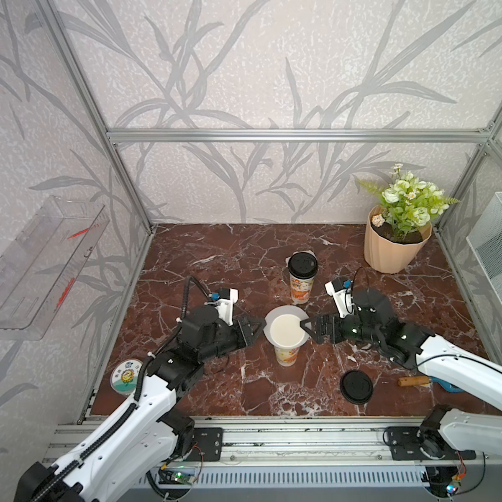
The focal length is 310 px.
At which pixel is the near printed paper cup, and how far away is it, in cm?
(301, 288), 92.0 cm
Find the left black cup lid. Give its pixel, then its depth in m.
(301, 265), 0.881 m
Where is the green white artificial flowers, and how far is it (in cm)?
(408, 203), 85.3 cm
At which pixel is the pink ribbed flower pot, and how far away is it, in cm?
(384, 253), 98.1 cm
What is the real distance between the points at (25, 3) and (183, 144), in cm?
45.5
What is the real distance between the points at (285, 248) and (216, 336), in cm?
55.7
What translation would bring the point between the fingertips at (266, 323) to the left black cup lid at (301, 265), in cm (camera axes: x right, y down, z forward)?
9.5, -14.1, 11.2
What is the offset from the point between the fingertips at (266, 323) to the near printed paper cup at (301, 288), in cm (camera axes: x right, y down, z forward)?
9.9, -7.1, 15.1
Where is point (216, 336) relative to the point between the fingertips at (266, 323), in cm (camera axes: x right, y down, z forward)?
-10.1, 0.1, -10.6
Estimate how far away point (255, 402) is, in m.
0.822
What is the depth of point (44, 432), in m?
0.741
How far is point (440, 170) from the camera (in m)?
1.089
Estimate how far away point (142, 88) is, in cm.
87.1
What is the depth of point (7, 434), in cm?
64.3
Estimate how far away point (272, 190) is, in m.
1.156
